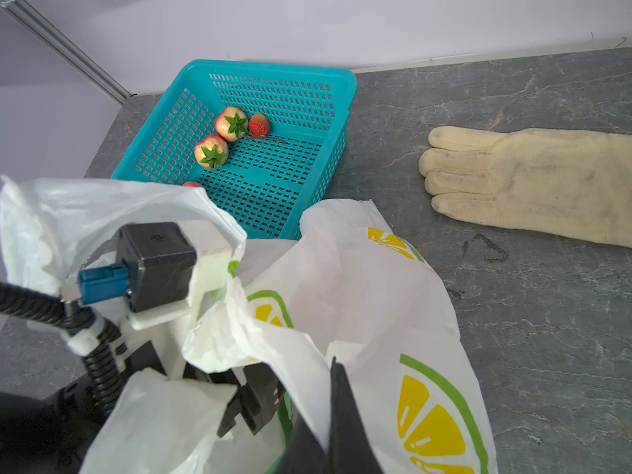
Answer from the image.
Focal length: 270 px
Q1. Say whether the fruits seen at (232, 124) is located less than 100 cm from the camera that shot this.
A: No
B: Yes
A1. B

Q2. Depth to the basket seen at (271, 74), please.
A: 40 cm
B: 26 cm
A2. A

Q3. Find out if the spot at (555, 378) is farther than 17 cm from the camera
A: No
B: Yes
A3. B

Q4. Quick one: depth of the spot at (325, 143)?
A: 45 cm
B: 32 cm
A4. B

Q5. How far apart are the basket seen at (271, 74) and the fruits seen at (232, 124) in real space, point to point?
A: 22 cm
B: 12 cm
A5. B

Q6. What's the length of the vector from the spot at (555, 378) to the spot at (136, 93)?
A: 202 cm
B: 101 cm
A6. B

